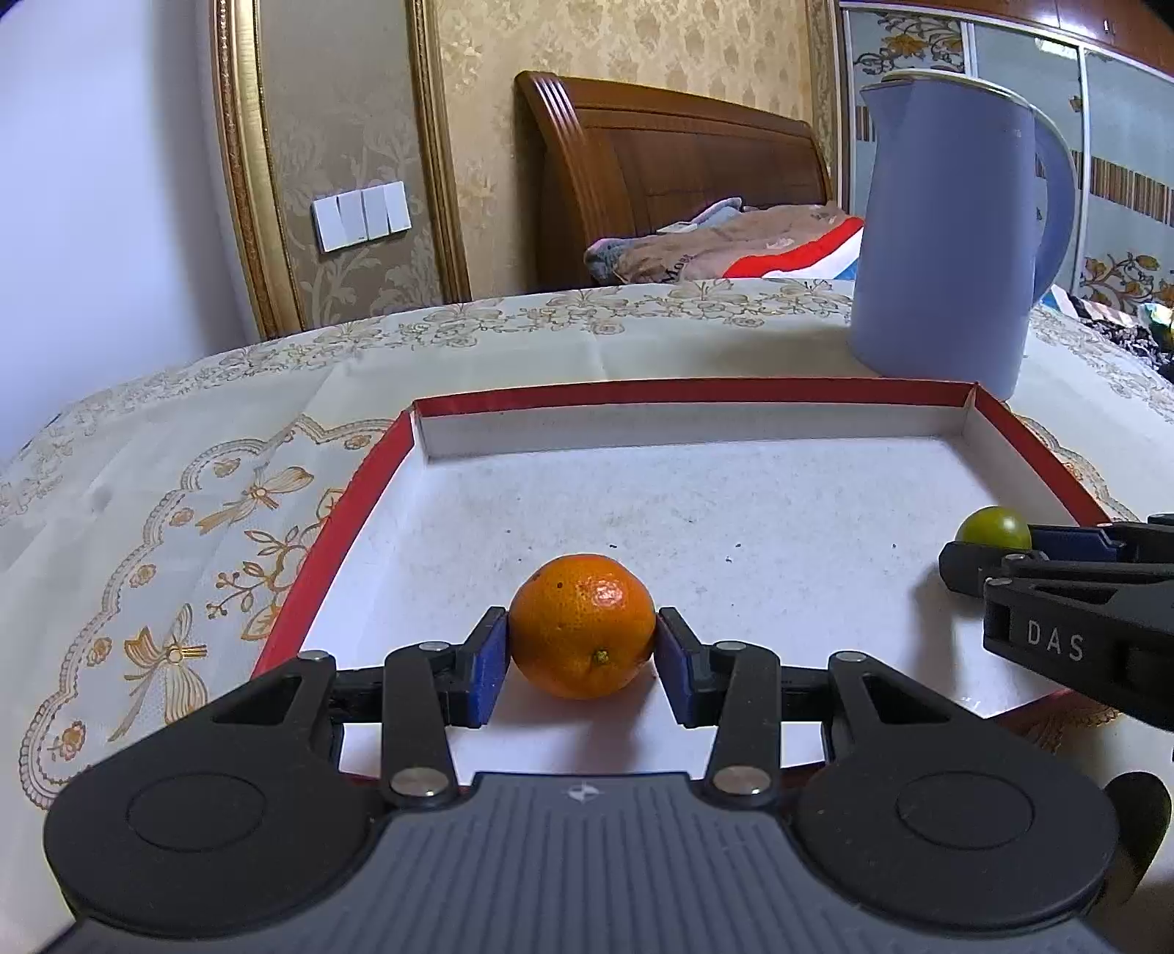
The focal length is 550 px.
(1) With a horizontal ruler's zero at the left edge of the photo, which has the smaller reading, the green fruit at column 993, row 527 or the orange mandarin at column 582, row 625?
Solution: The orange mandarin.
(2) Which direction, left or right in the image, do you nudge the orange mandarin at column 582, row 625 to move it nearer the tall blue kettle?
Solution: Right.
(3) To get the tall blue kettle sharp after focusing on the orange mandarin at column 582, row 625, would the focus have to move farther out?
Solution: Yes.
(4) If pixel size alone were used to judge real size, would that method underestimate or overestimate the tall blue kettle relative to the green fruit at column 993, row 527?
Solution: Underestimate.
